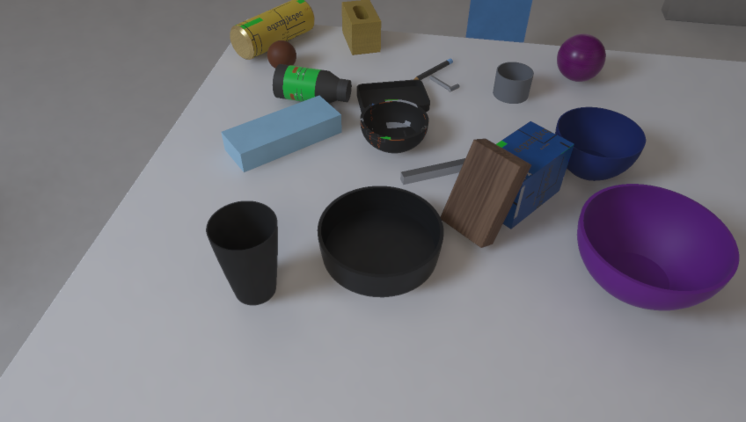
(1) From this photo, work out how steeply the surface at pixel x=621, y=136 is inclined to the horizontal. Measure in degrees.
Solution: around 71 degrees
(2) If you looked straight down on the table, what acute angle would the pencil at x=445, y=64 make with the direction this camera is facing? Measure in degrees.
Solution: around 46 degrees
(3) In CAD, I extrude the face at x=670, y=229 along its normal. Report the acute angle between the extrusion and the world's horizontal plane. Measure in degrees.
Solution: around 31 degrees
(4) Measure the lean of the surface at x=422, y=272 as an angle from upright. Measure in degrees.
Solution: around 5 degrees
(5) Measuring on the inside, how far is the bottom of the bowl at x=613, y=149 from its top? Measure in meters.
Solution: around 0.05 m
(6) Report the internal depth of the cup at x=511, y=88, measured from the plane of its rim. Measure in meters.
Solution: around 0.03 m
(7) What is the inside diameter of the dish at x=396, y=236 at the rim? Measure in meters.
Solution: around 0.12 m
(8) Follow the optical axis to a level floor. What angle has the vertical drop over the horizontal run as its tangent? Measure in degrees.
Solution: around 44 degrees
